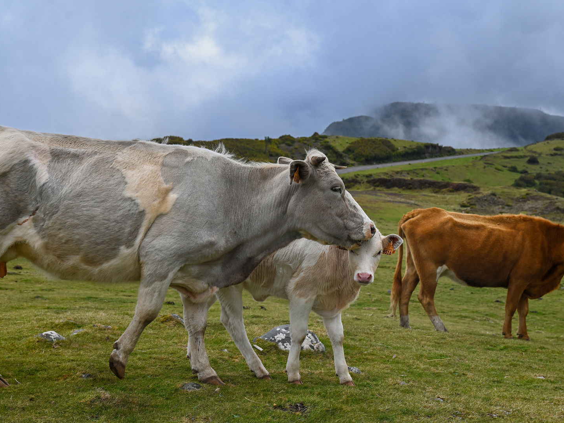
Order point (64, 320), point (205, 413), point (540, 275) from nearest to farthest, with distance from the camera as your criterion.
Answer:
point (205, 413)
point (64, 320)
point (540, 275)

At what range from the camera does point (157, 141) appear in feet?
21.5

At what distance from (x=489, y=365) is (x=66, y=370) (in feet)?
23.5

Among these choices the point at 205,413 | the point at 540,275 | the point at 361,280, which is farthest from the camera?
the point at 540,275

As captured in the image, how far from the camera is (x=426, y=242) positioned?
1368 centimetres

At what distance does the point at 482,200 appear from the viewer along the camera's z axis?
49412 mm

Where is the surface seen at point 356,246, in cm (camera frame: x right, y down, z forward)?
(91, 42, 602)

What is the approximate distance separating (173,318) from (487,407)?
20.1 ft

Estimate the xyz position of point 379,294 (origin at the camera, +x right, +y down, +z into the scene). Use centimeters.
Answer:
(379, 321, 1910)

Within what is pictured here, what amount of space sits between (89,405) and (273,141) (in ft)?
242

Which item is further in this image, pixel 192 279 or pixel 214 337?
pixel 214 337

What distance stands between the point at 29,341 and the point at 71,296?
23.3 feet

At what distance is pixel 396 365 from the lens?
8.25 meters

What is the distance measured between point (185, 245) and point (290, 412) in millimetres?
2183

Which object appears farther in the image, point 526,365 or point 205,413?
point 526,365

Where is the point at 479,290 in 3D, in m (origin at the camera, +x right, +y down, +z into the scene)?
(9.01, 3.61, 22.53)

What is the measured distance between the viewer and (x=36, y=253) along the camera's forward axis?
5366 millimetres

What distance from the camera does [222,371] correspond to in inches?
275

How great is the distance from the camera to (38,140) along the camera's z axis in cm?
562

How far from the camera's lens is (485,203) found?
48.6 meters

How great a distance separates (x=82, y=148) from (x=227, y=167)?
67.5 inches

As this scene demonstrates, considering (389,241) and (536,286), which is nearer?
(389,241)

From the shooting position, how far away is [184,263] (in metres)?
5.46
